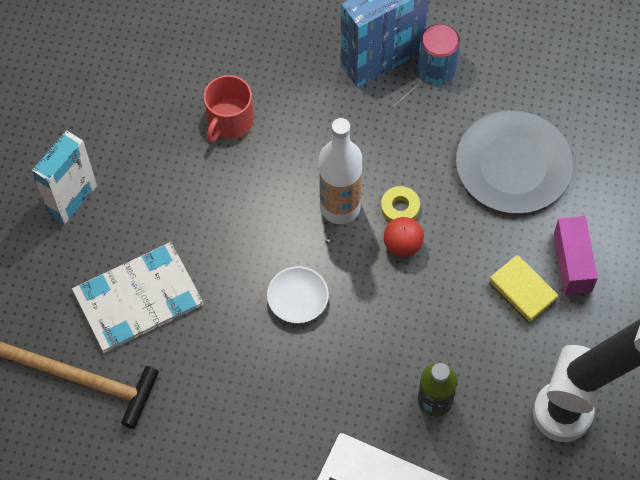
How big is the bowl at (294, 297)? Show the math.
Physical size ≈ 10.7 cm
Edge pixels: (277, 315), (318, 274)
Size in pixels = √((318 − 277)² + (315 − 274)²) = 58 px
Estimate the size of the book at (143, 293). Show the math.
Physical size ≈ 19.6 cm
Edge pixels: (88, 320), (186, 273)
Size in pixels = √((186 − 88)² + (320 − 273)²) = 109 px
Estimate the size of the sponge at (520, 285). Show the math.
Physical size ≈ 10.7 cm
Edge pixels: (502, 268), (544, 309)
Size in pixels = √((544 − 502)² + (309 − 268)²) = 59 px
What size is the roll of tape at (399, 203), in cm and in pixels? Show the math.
Physical size ≈ 7.2 cm
Edge pixels: (381, 205), (419, 201)
Size in pixels = √((419 − 381)² + (205 − 201)²) = 38 px
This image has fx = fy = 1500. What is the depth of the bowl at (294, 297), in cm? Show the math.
Depth = focal length × physical size / size in pixels = 1500 × 10.7 / 58 = 276.7 cm
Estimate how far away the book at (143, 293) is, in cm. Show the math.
Depth = focal length × physical size / size in pixels = 1500 × 19.6 / 109 = 269.7 cm
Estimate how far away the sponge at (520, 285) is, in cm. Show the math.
Depth = focal length × physical size / size in pixels = 1500 × 10.7 / 59 = 272.0 cm
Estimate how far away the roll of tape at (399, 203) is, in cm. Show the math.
Depth = focal length × physical size / size in pixels = 1500 × 7.2 / 38 = 284.2 cm
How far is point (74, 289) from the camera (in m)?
2.717
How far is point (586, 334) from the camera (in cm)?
268.6
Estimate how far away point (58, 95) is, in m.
2.908
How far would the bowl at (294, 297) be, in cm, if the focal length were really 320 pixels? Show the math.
Depth = focal length × physical size / size in pixels = 320 × 10.7 / 58 = 59.0 cm
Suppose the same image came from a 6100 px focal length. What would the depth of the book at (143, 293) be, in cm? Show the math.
Depth = focal length × physical size / size in pixels = 6100 × 19.6 / 109 = 1096.9 cm
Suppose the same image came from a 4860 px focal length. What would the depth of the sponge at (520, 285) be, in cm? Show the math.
Depth = focal length × physical size / size in pixels = 4860 × 10.7 / 59 = 881.4 cm
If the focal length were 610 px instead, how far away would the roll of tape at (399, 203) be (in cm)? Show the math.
Depth = focal length × physical size / size in pixels = 610 × 7.2 / 38 = 115.6 cm
